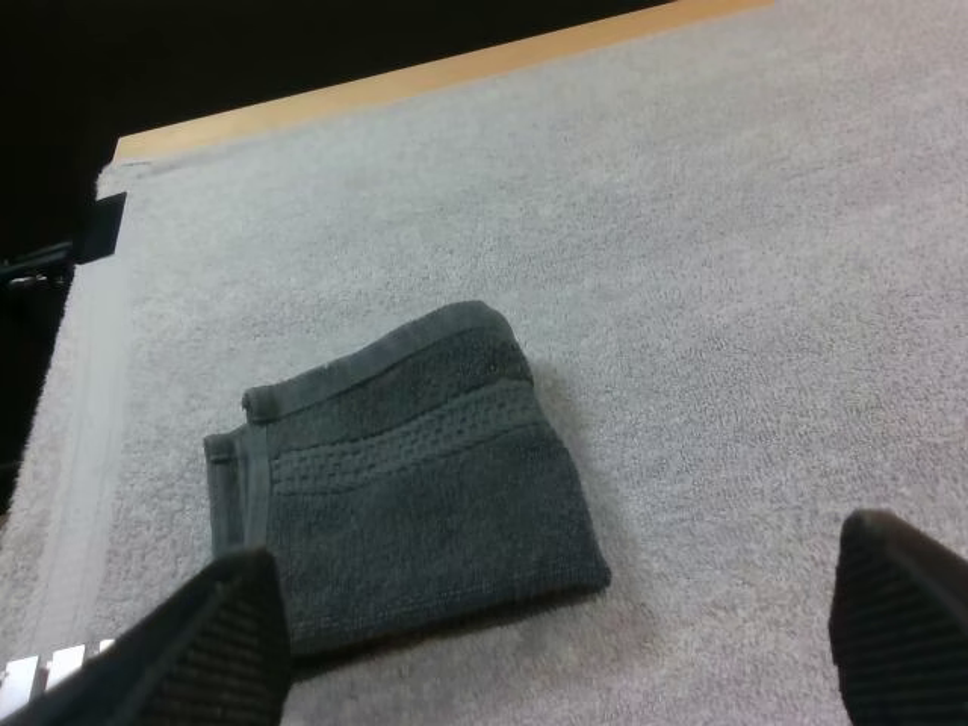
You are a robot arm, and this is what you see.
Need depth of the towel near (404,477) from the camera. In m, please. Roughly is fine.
0.36 metres

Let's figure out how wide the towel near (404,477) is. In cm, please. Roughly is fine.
14 centimetres

